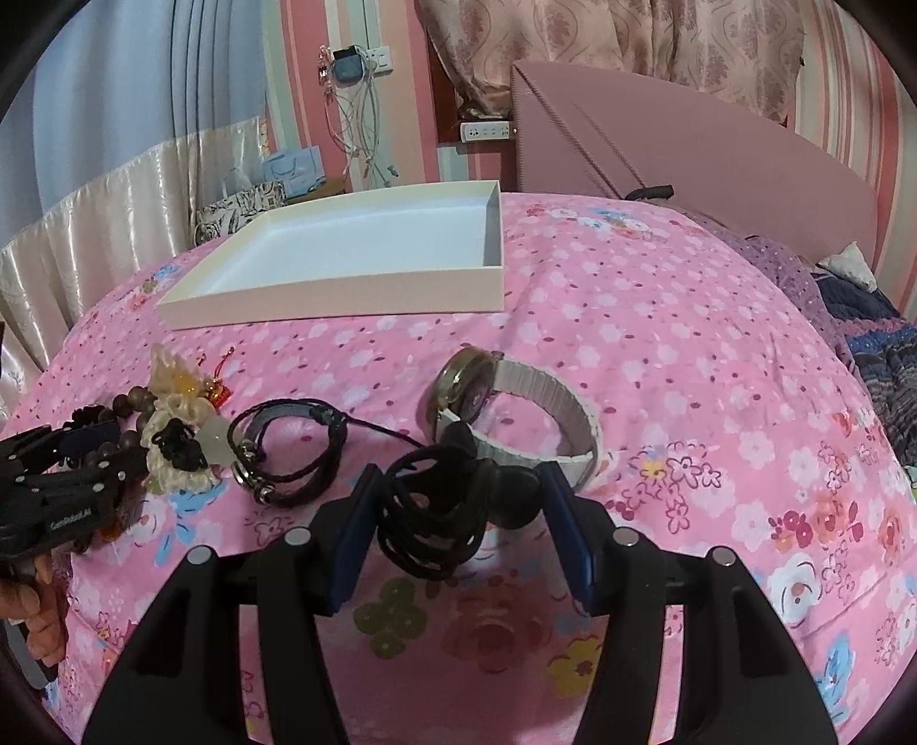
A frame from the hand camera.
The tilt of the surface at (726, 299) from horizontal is 0°.
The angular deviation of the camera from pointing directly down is 47°.
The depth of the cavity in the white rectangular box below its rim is 31 mm.
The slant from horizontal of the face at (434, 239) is 2°.
